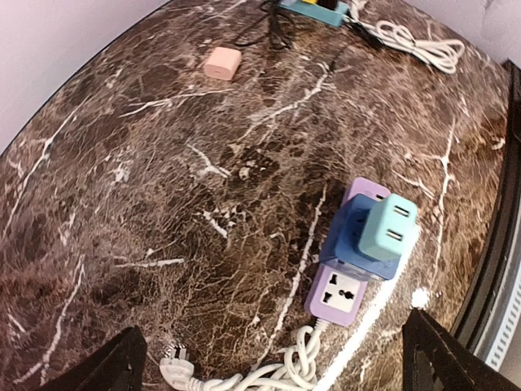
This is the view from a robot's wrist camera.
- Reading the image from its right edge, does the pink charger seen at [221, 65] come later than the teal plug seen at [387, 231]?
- Yes
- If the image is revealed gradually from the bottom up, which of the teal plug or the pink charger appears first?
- The teal plug
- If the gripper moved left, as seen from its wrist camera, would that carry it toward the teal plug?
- No
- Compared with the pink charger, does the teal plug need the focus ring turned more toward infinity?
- No
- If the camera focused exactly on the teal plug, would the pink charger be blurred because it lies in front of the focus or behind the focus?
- Behind the focus
